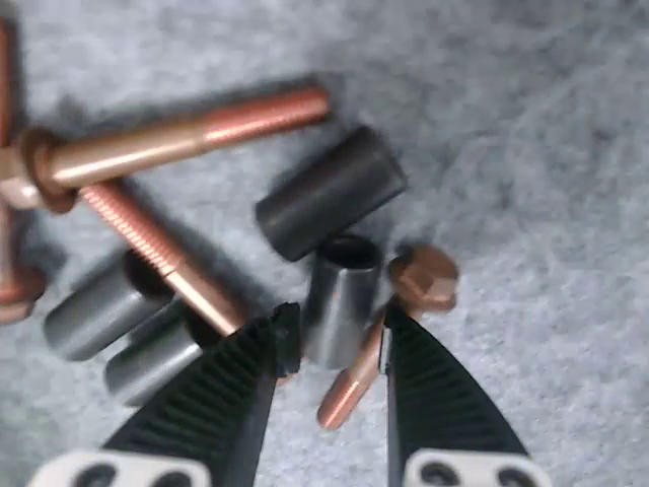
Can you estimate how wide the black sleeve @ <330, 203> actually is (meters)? 0.017
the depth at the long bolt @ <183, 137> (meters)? 0.105
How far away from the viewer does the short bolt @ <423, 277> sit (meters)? 0.118
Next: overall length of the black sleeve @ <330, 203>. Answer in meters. 0.035
